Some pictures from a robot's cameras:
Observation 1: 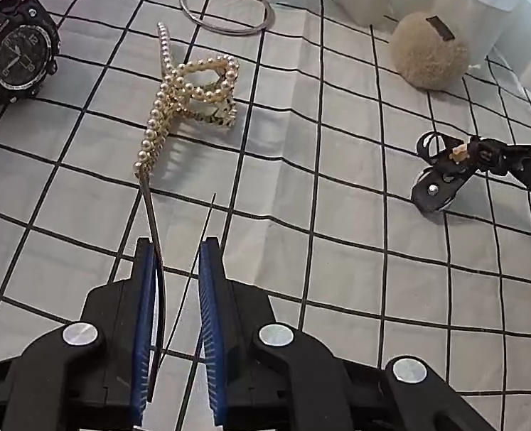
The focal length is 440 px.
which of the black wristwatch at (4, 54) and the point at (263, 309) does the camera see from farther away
The black wristwatch at (4, 54)
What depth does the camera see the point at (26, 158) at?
Approximately 0.207 m
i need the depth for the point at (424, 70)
Approximately 0.306 m
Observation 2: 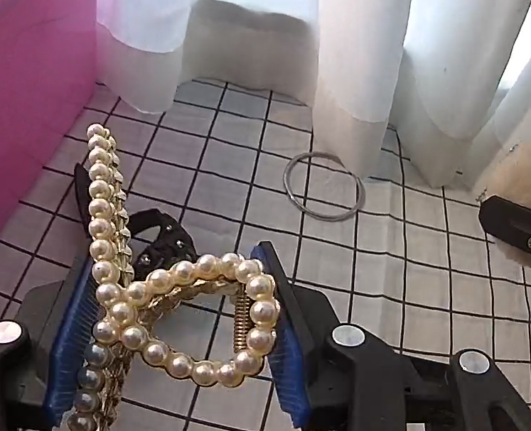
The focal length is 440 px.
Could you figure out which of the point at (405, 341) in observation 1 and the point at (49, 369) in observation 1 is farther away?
The point at (405, 341) in observation 1
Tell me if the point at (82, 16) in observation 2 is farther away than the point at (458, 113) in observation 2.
No
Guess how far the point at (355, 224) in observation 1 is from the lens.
Approximately 0.250 m
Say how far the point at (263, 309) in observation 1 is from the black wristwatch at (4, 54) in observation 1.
Approximately 0.192 m
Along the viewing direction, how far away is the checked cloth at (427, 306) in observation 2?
Approximately 0.337 m
